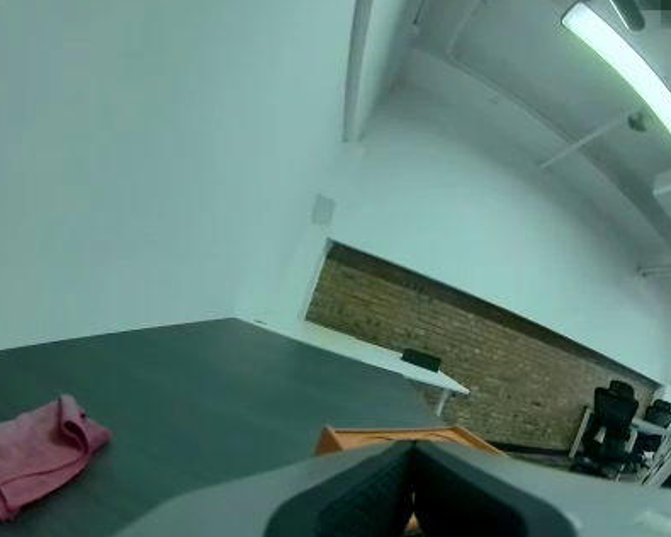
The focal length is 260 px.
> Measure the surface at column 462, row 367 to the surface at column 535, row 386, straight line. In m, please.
0.90m.
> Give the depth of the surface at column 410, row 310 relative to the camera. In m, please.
1.97m.
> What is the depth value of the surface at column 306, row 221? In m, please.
1.77m.
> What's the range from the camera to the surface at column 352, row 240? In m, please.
1.94m.
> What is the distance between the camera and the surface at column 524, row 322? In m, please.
1.90m.
